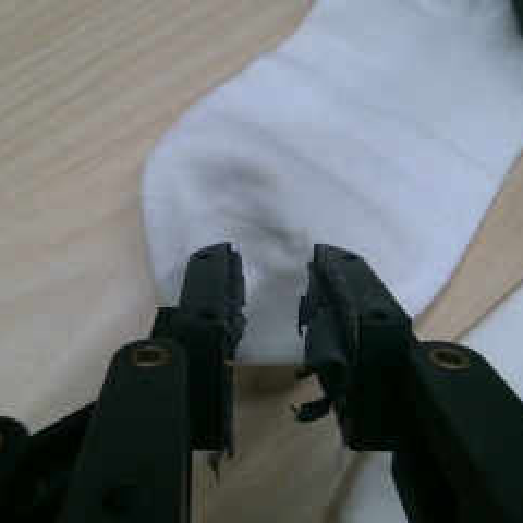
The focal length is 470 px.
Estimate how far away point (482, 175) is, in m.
0.139
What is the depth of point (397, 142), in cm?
14.3
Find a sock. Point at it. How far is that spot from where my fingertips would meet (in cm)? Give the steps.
Where the fingertips would meet: pixel (273, 293), depth ~ 11.4 cm
Sock: pixel (347, 149), depth ~ 14.2 cm
Ahead = object depth - fingertip depth = 14.2 - 11.4 = 2.8 cm
Right of the fingertips ~ 2.5 cm
Down from the fingertips ~ -4.1 cm
Total distance = sqrt(ahead**2 + right**2 + down**2) = sqrt(2.8**2 + 2.5**2 + (-4.1)**2) = 5.6 cm
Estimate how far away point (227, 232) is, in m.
0.115
